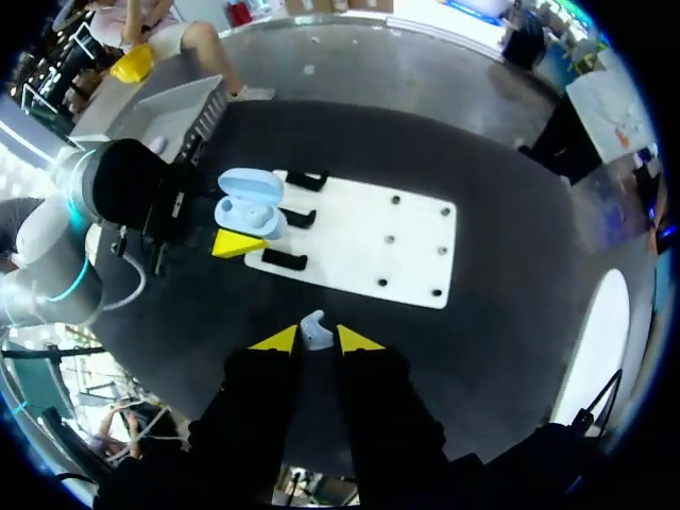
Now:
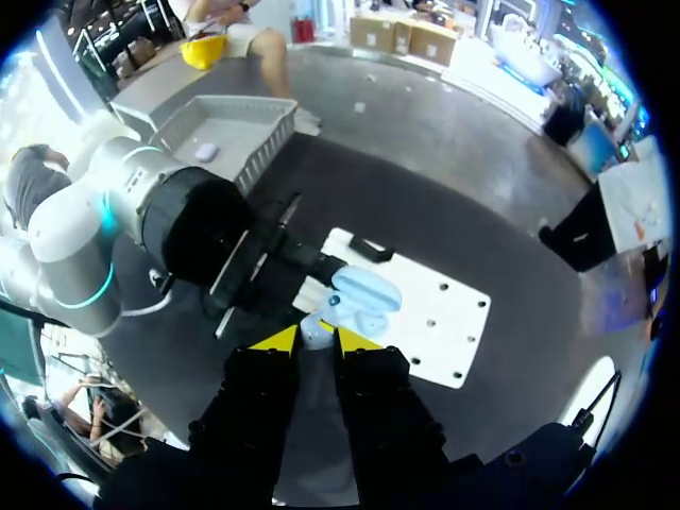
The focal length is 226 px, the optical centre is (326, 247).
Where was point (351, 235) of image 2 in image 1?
[288, 172]
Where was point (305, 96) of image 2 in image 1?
[254, 72]
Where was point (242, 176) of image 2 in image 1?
[185, 152]
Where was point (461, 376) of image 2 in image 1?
[441, 294]
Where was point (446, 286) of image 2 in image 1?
[398, 198]
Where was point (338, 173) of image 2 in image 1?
[271, 124]
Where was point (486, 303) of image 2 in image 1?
[450, 210]
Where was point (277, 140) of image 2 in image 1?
[212, 113]
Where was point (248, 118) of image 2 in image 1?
[187, 104]
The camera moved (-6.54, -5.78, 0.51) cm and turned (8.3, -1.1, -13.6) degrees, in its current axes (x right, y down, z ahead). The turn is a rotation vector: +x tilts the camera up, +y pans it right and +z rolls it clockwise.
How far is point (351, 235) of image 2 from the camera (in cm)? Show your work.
Match in image 1: (288, 172)
Lens distortion: small
With the camera's turn undone = (288, 172) rotated by (-8.3, 1.1, 13.6) degrees = (308, 201)
Parallax in x = 308 − 351 = -43 px
Pixels from centre = 308 − 326 = -18 px
Depth = (focal length × move right − pixels from centre × move ahead) ÷ parallax = (226 × (-6.54) − (-18) × 0.51) ÷ (-43) = (-1478.04 − (-9.18)) ÷ (-43) = -1468.86 ÷ (-43) = 34.2 cm
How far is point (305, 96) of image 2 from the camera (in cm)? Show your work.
Match in image 1: (254, 72)
Lens distortion: too large to triangulate
Depth by eye ≈ 161.8 cm
